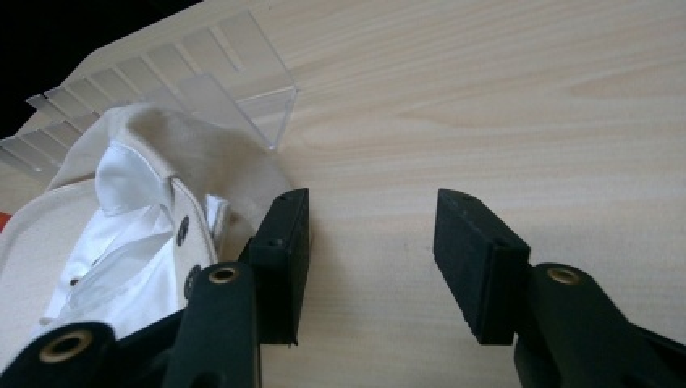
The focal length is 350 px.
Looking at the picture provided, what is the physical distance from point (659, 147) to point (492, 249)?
0.12 meters

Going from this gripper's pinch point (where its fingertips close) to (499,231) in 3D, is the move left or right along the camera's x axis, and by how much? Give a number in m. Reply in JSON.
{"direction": "right", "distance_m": 0.025}

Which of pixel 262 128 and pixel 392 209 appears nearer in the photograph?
pixel 392 209

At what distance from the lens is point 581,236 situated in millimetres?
133

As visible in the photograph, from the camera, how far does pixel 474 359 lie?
0.12 meters

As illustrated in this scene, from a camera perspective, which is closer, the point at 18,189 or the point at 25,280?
the point at 25,280

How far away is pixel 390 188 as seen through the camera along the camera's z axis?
184 millimetres

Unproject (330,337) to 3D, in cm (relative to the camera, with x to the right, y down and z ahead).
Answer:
(-0.5, 6.2, 15.3)

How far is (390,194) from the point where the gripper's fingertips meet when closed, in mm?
71

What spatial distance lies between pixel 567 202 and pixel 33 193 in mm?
502

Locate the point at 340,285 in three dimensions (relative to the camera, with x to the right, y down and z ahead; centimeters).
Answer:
(-0.1, 4.3, 16.5)

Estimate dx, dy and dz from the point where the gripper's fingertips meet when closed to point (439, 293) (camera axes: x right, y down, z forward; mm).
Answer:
(31, 34, 31)

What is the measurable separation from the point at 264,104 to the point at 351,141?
0.334 feet

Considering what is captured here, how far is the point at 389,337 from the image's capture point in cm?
14.2

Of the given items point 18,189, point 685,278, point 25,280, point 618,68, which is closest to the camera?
point 685,278

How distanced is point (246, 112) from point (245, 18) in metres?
0.07

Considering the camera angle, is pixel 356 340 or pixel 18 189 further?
pixel 18 189

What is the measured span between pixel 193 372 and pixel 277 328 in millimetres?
30

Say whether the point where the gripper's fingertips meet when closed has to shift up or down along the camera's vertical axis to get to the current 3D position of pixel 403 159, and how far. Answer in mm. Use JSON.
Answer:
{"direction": "up", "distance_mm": 25}

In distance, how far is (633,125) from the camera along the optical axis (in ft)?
0.49

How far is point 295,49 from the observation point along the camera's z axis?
0.32 metres

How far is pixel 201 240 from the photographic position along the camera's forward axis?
81 millimetres

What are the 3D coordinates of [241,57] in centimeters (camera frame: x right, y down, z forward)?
(-7.7, -10.4, 26.7)

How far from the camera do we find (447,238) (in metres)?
0.09

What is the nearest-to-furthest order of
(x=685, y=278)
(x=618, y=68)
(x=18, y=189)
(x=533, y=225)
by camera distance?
(x=685, y=278)
(x=533, y=225)
(x=618, y=68)
(x=18, y=189)

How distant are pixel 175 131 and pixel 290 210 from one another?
0.274 ft

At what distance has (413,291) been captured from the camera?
0.487 feet
